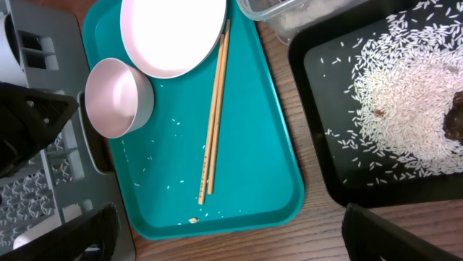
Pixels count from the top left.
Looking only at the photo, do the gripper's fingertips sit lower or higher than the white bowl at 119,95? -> lower
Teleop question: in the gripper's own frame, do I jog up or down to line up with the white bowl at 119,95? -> down
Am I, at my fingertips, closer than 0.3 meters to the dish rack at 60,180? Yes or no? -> no
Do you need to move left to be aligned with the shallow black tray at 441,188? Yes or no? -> no
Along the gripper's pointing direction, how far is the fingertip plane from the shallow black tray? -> 0.109 meters
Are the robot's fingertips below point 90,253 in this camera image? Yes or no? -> no
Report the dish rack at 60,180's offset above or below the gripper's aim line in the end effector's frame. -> down: 0.147 meters
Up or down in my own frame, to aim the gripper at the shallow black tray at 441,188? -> down
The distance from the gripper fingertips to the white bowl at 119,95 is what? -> 0.365 meters
